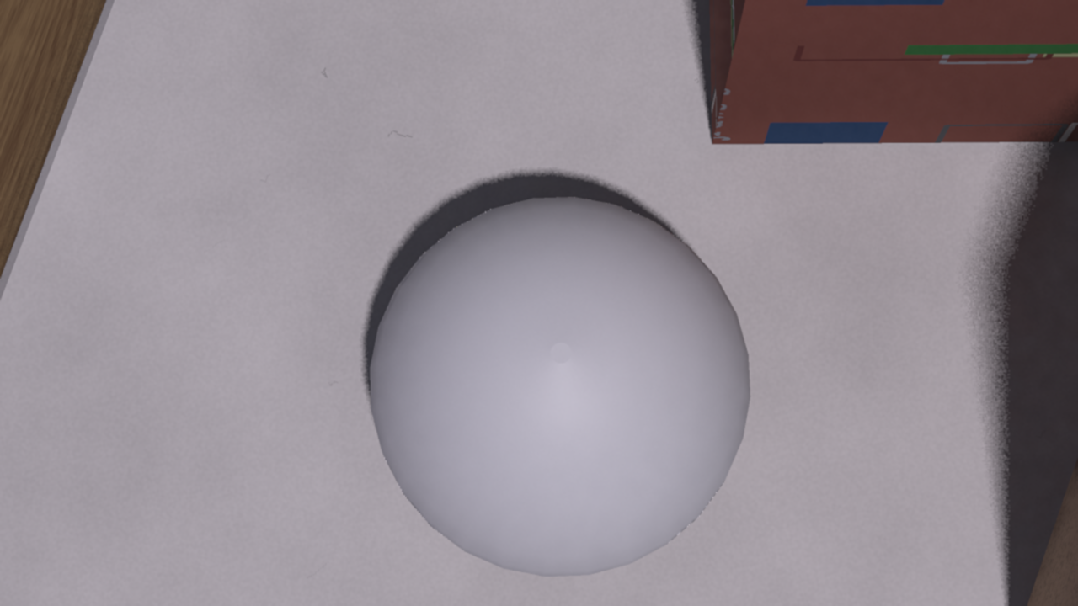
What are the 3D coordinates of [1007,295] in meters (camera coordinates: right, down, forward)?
(0.088, -0.001, 0.542)

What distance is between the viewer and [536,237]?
48.4 cm

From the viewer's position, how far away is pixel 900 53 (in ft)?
1.59

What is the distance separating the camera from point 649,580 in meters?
0.53

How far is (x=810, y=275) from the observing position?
21.38 inches

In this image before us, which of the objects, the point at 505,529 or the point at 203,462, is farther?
the point at 203,462

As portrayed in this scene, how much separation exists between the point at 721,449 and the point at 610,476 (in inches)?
0.93

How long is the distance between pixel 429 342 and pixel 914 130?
4.41 inches

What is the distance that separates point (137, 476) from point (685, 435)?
4.50 inches

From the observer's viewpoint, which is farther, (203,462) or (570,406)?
(203,462)

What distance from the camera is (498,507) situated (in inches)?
18.93

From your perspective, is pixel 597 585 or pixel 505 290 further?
pixel 597 585

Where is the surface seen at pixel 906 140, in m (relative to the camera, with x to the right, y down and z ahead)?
(0.070, -0.031, 0.545)

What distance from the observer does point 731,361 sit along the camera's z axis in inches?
19.30

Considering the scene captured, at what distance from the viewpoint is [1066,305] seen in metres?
0.54

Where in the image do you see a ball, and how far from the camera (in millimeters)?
(560, 386), 472 millimeters

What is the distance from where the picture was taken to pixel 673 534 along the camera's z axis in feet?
1.63
